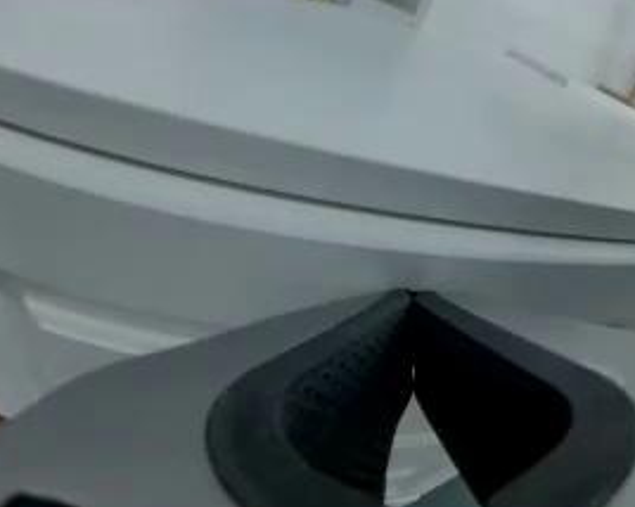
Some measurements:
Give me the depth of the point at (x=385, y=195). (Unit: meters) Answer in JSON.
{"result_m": 0.10}

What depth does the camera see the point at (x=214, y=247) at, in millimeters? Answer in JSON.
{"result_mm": 115}

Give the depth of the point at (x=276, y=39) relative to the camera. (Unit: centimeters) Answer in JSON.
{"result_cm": 15}

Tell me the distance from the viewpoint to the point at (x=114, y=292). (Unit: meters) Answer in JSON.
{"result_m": 0.13}

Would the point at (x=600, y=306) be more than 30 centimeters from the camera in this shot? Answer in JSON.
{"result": false}

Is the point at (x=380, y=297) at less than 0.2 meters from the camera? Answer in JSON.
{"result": true}

